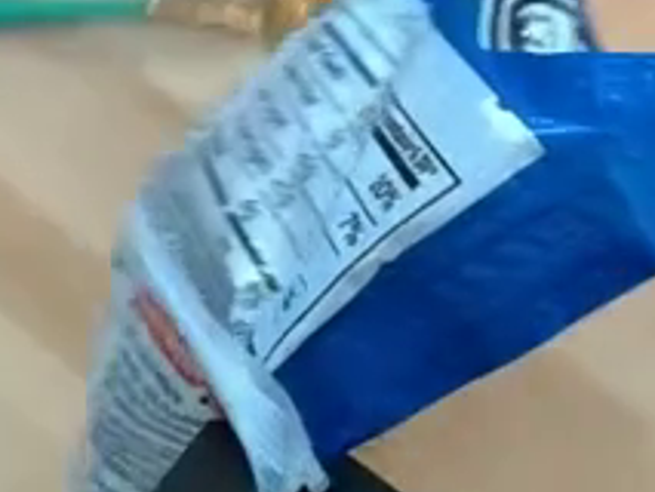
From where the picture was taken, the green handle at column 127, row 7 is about 9.9 inches away.
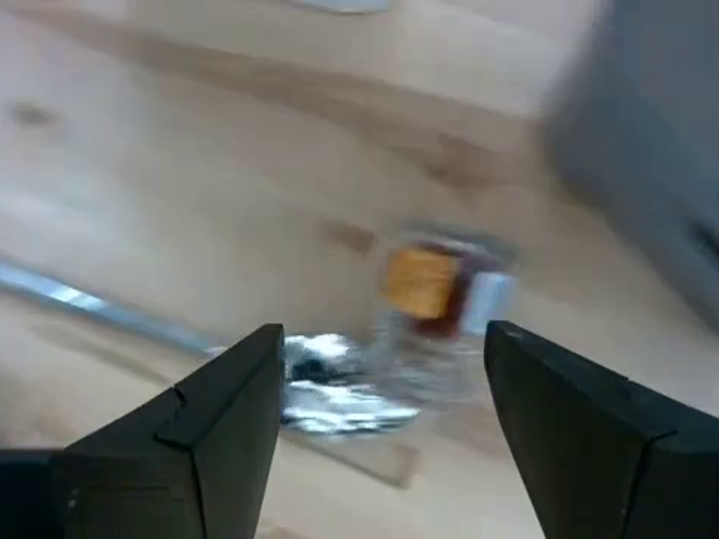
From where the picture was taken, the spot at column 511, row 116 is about 7.0 inches away.
